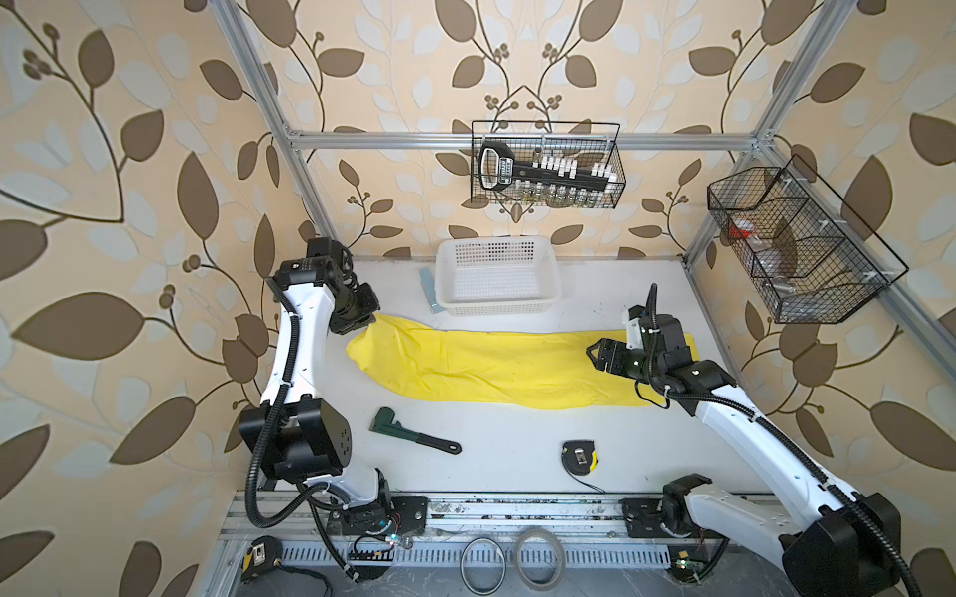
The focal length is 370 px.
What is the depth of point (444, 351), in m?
0.990
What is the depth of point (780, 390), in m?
0.873
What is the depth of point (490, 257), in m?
1.173
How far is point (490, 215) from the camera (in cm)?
113.5
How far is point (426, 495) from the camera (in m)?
0.785
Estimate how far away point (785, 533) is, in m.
0.473
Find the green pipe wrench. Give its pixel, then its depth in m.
(385, 422), 0.867 m
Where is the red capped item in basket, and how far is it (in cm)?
(741, 228), 82.6 cm
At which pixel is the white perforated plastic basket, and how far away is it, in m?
(473, 275), 1.190 m
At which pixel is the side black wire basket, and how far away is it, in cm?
(787, 230), 81.7 cm
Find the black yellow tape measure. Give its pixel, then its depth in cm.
(580, 458), 80.4 cm
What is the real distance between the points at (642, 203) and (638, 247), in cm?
17.5
